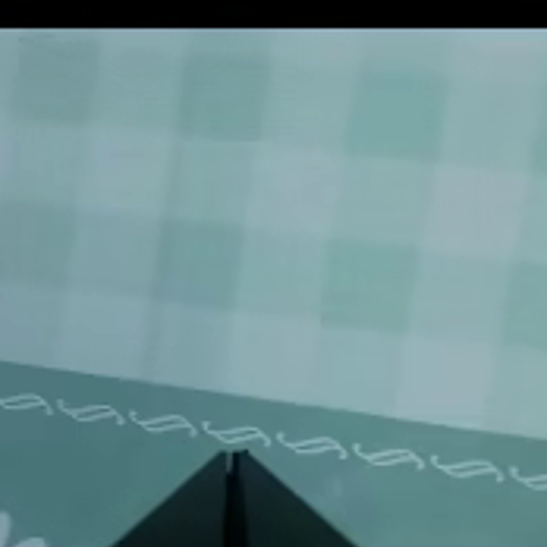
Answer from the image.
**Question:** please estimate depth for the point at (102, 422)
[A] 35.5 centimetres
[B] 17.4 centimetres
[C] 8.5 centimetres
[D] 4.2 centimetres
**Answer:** A

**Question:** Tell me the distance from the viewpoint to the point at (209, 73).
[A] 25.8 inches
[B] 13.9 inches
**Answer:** B

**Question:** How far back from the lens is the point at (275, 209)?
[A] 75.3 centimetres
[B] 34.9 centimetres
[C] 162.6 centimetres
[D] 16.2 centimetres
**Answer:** B

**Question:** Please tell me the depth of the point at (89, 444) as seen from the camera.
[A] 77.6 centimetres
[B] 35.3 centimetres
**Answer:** B

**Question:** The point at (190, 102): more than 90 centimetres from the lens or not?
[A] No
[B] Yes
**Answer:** A

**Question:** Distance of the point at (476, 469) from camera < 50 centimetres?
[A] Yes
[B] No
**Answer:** A

